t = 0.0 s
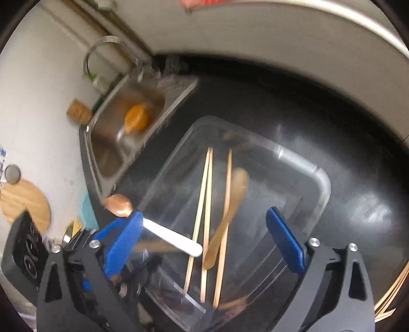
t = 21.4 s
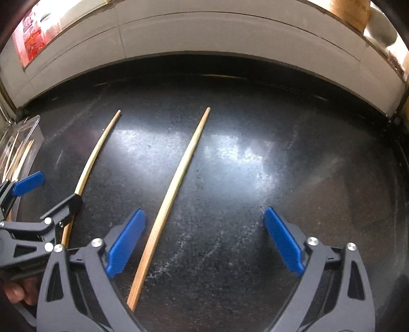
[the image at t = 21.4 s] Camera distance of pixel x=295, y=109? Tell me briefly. 19.0 cm or so.
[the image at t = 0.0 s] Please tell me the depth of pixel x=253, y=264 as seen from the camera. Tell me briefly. Estimated at 17.5 cm.
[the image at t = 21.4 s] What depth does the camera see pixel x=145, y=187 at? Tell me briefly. Looks like 12.9 cm.
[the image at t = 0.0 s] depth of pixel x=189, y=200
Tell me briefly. The camera is 24.3 cm from pixel x=189, y=200.
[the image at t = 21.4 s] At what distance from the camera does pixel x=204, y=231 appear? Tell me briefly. About 11.1 cm.
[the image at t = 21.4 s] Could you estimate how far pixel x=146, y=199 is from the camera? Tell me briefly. 12.3 cm or so.
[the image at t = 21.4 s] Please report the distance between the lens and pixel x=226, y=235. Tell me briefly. Pixel x=226, y=235 sits about 10.9 cm away.
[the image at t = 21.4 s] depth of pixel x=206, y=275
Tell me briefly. Looks like 9.3 cm.
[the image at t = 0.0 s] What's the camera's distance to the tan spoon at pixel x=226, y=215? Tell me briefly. That's 21.1 cm.
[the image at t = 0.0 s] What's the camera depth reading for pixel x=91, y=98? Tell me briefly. Somewhere near 64.2 cm.
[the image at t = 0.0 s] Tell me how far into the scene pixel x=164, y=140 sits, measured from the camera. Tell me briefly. Roughly 31.5 cm.
